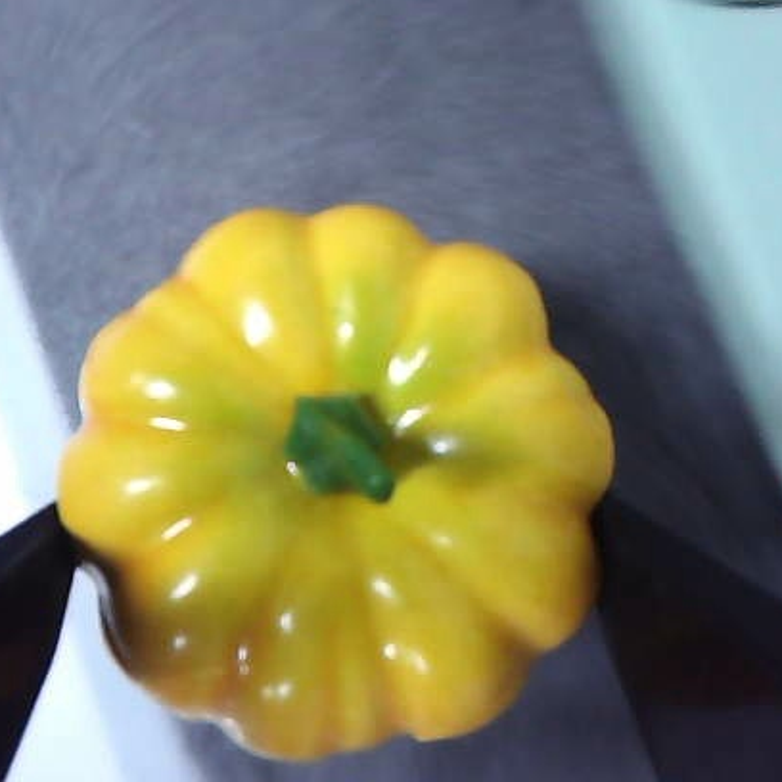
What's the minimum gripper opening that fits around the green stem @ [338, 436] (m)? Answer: Approximately 0.011m.
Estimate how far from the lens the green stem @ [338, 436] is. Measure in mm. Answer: About 99mm.
